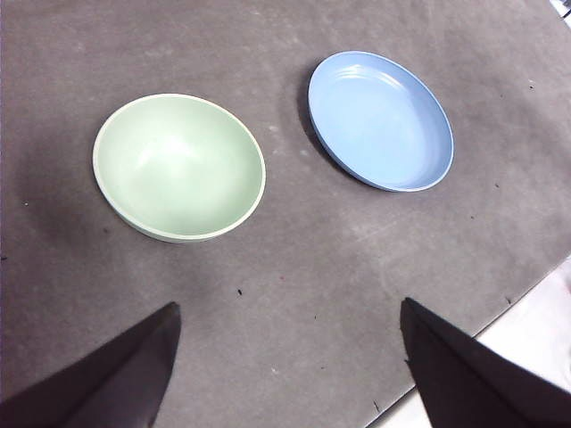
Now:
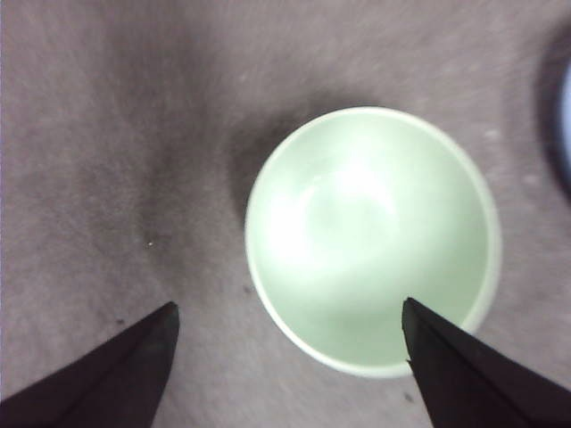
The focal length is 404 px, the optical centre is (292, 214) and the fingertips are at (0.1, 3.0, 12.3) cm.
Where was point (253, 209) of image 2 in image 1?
[97, 162]
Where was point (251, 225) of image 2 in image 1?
[99, 172]
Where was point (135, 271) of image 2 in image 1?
[13, 222]
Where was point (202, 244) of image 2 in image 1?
[68, 202]
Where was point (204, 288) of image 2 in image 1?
[71, 231]
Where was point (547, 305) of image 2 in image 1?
[327, 224]
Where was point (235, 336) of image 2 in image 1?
[99, 262]
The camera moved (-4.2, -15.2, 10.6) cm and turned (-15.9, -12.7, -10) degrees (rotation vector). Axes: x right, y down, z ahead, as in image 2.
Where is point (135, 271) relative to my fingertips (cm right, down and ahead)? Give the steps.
Same point in image 1: (13, 222)
Lens distortion: small
Without the rotation = (13, 222) rotated by (15.9, 12.7, 10) degrees = (132, 75)
Disparity in y = 75 - 271 = -196 px
Pixels from centre = 75 - 214 = -139 px
Depth = (focal length · move down - pixels from centre · move ahead) / disparity = (404 · (-15.2) - (-139) · 10.6) / (-196) = (-6140.8 - (-1473.4)) / (-196) = -4667.4 / (-196) = 23.8 cm
Right of the camera = (x - centre x) · depth / focal length = (135 - 292) · 23.8 / 404 = -9.2 cm
Down from the camera = (y - centre y) · depth / focal length = (271 - 214) · 23.8 / 404 = 3.4 cm
From the fingertips = (right, down, depth) - fingertips = (-9.2, 3.4, 23.8) - (0.1, 3.0, 12.3) = (-9.3, 0.4, 11.5) cm
Between the fingers? no
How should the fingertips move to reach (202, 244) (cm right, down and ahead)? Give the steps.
Same point in image 1: (68, 202)
Lens distortion: small
Without the rotation = (68, 202) rotated by (15.9, 12.7, 10) degrees = (179, 62)
Disparity in y = 62 - 244 = -182 px
Pixels from centre = 62 - 214 = -152 px
Depth = (focal length · move down - pixels from centre · move ahead) / disparity = (404 · (-15.2) - (-152) · 10.6) / (-182) = (-6140.8 - (-1611.2)) / (-182) = -4529.6 / (-182) = 24.9 cm
Right of the camera = (x - centre x) · depth / focal length = (202 - 292) · 24.9 / 404 = -5.5 cm
Down from the camera = (y - centre y) · depth / focal length = (244 - 214) · 24.9 / 404 = 1.8 cm
From the fingertips = (right, down, depth) - fingertips = (-5.5, 1.8, 24.9) - (0.1, 3.0, 12.3) = (-5.6, -1.2, 12.6) cm
Between the fingers? no
